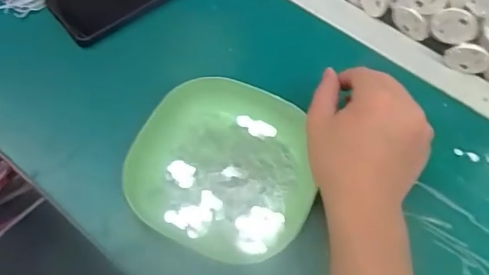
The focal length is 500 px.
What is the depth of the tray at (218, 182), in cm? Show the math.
Opposite edges: (121, 187), (317, 188)
Real size: about 15.7 cm
Size in the image = sqrt((317 - 121)^2 + (188 - 187)^2) = 196 px
Depth = focal length * real size / size in the image = 500 * 15.7 / 196 = 40.1 cm
